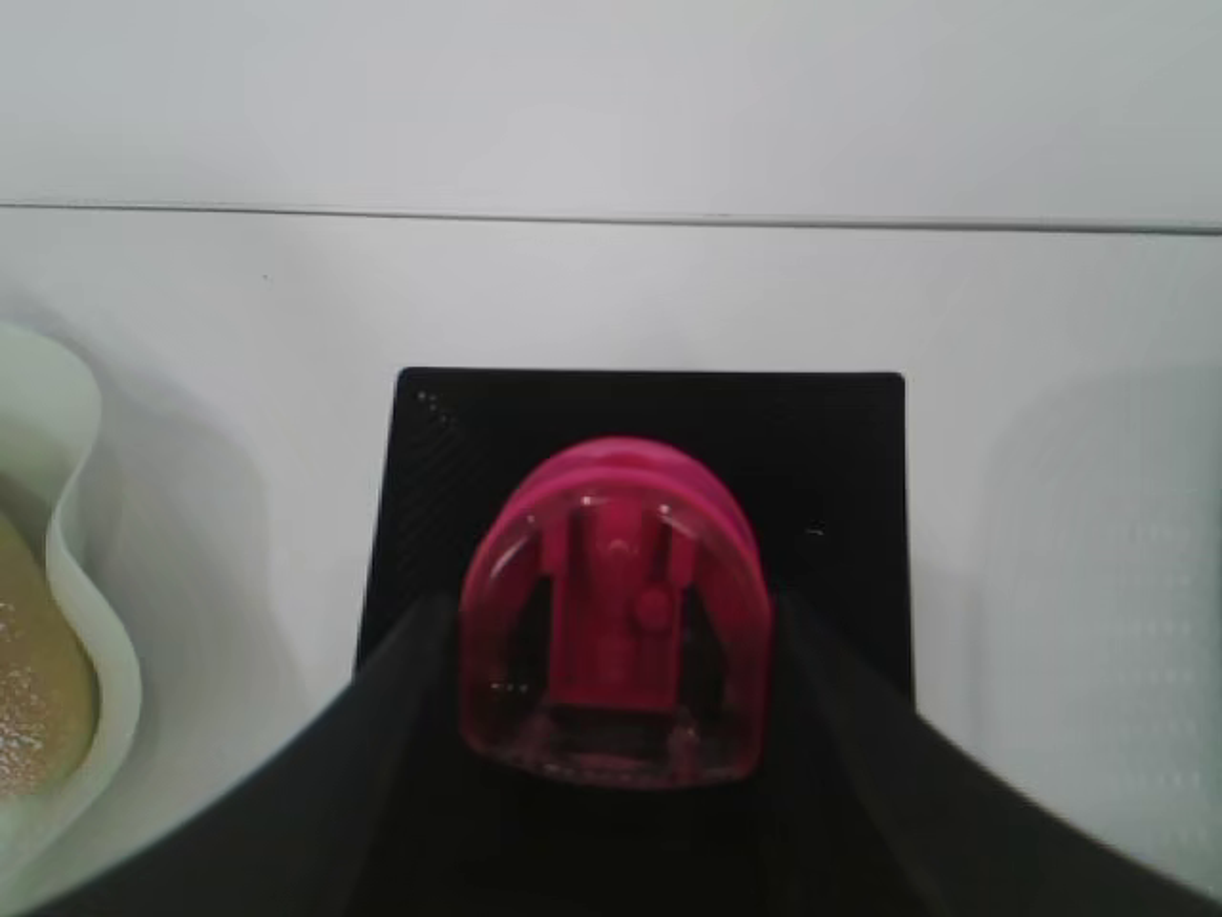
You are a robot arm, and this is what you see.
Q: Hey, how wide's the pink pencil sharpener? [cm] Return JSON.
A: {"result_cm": 3.6}
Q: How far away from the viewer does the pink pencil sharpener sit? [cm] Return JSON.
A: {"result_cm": 10.8}
